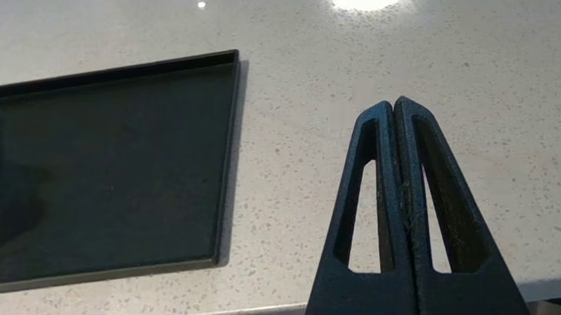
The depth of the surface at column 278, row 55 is 533 millimeters.
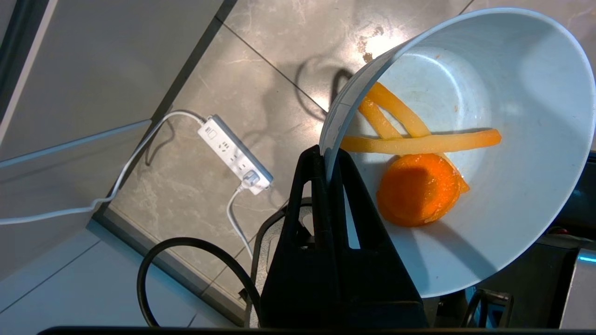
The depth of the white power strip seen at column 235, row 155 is 733 millimeters.
